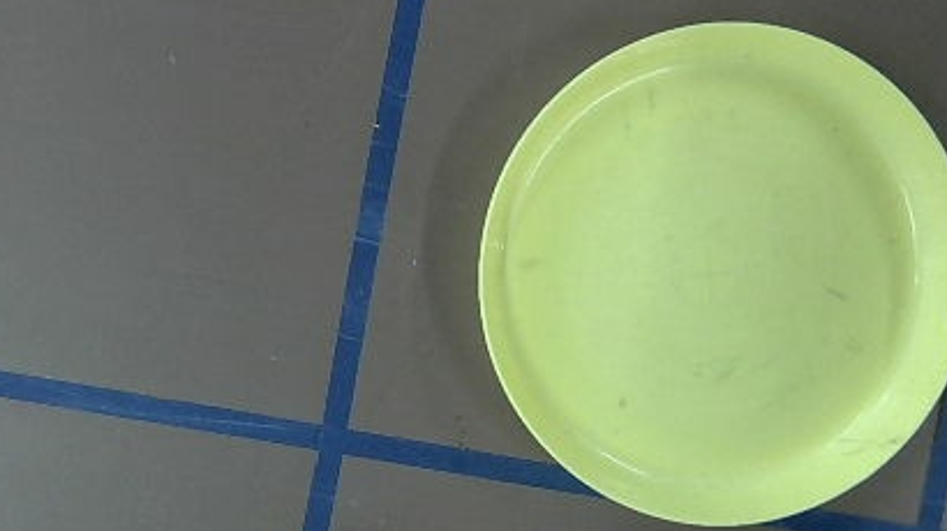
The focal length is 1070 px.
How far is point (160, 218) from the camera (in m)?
0.397
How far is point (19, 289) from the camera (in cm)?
39.6
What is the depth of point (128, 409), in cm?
40.1
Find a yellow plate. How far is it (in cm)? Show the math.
Location: (728, 271)
Opposite edges: (726, 24), (726, 525)
Span in the image = 525 - 24 = 501 px
True span ≈ 18.5 cm
Depth = focal length * true span / span in the image = 1070 * 18.5 / 501 = 39.5 cm
